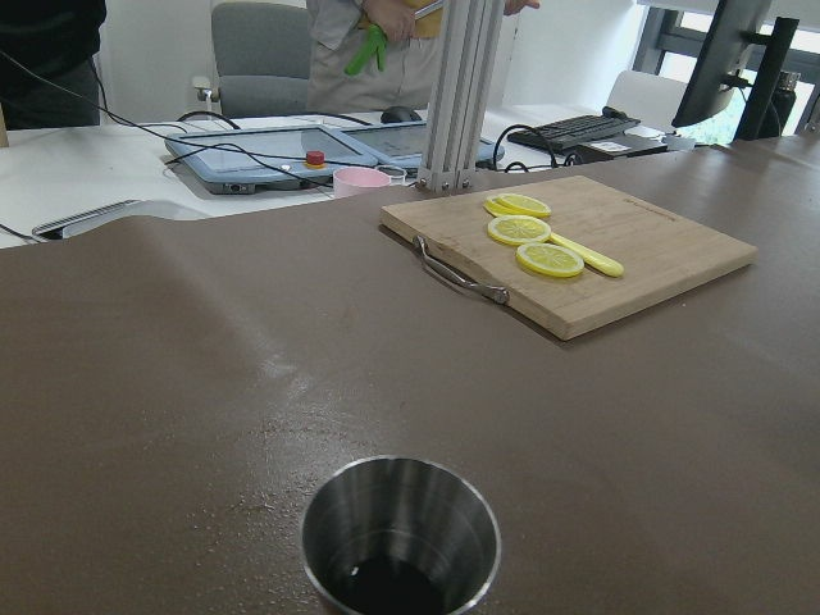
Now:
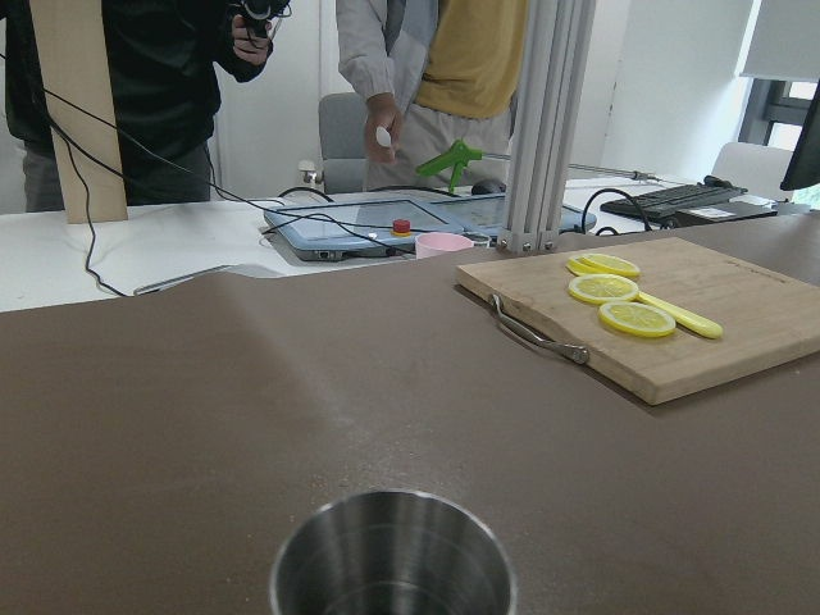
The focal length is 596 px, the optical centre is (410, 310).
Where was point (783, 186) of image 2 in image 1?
[675, 122]
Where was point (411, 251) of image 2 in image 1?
[326, 184]
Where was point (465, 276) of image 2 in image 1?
[390, 217]
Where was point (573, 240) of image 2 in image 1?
[487, 178]
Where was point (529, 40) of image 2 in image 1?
out of view
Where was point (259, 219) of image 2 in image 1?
[160, 147]
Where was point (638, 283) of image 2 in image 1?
[550, 224]
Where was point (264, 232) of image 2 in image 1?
[167, 162]
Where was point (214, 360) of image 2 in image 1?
[145, 311]
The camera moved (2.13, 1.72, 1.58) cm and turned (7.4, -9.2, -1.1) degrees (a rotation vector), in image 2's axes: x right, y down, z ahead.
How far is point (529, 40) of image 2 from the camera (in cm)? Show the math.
In image 1: out of view, so can't triangulate
Estimated depth ~ 58.6 cm
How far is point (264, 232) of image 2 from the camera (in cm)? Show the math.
In image 1: (167, 162)
Lens distortion: small
With the camera's turn undone = (167, 162) rotated by (-7.4, 9.2, 1.1) degrees = (279, 244)
Shift in x = 279 - 264 = 15 px
Pixels from centre = 279 - 410 = -131 px
Depth = (focal length * move right - pixels from centre * move ahead) / shift = (596 * 2.13 - (-131) * 1.58) / 15 = (1269.48 - (-206.98)) / 15 = 1476.46 / 15 = 98.4 cm
